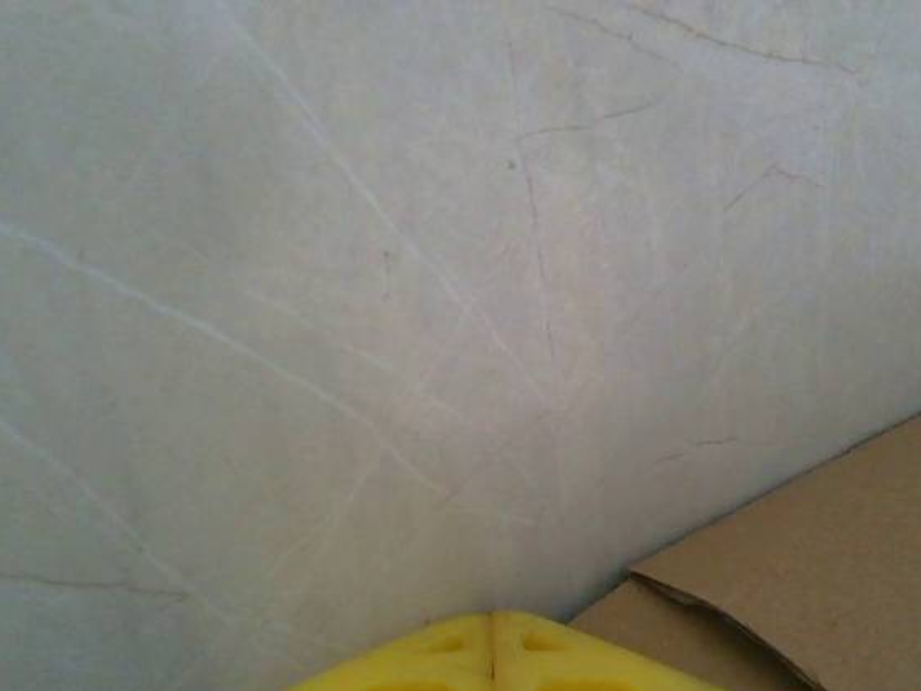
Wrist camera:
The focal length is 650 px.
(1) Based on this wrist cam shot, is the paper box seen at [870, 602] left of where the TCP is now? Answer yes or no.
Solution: no
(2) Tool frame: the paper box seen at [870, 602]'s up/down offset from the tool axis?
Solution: 12 millimetres up
